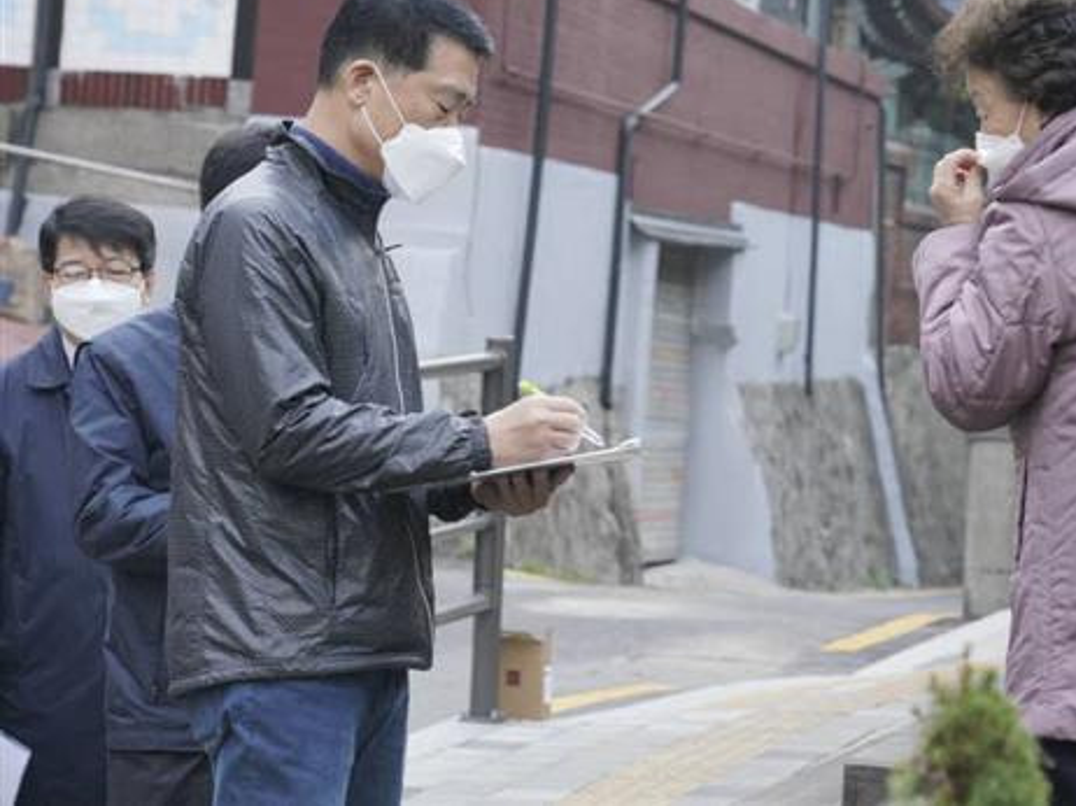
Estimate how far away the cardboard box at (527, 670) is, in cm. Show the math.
Edge pixels: (524, 631), (523, 720)
Actual span ≈ 28.3 cm
Apparent span = sqrt((524 - 523)^2 + (720 - 631)^2) = 89 px
Focal length ≈ 4640 px
Distance = focal length * actual span / apparent span = 4640 * 28.3 / 89 = 1475.4 cm
